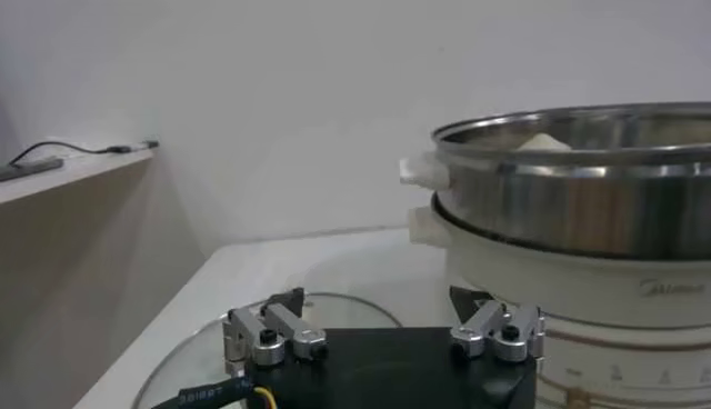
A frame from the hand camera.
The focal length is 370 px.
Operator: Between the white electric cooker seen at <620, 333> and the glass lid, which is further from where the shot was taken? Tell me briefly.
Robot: Farther: the glass lid
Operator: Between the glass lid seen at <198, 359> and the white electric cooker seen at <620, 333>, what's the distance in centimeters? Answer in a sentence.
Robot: My estimate is 41.4 centimetres.
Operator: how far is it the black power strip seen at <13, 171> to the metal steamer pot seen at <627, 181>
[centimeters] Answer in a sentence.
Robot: I get 69.1 centimetres.
